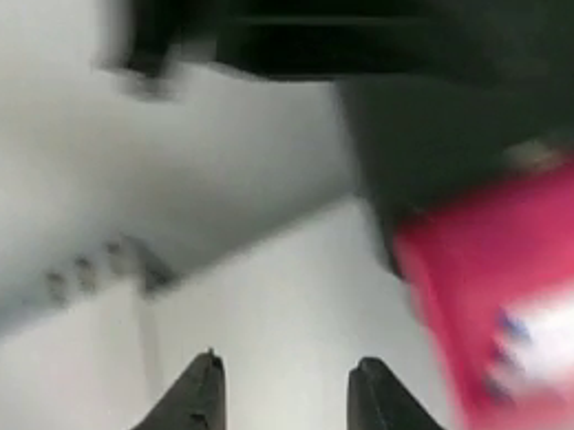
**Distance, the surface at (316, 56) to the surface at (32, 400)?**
526 mm

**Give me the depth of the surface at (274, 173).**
735 mm

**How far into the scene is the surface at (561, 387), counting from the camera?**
379 mm

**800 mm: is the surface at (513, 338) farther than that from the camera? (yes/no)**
no

